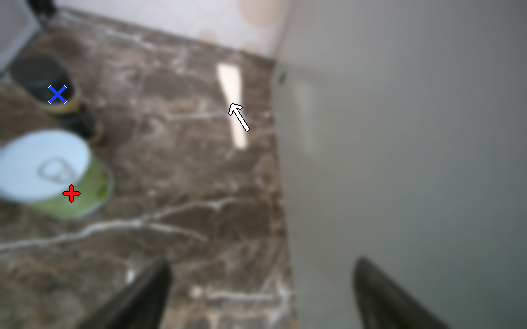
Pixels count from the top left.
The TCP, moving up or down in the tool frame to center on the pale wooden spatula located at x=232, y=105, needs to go 21 mm up.
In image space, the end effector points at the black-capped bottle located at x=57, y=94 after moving up.
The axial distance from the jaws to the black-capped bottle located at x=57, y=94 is 144 mm.
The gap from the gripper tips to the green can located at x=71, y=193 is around 218 mm.
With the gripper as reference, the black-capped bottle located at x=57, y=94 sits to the left.
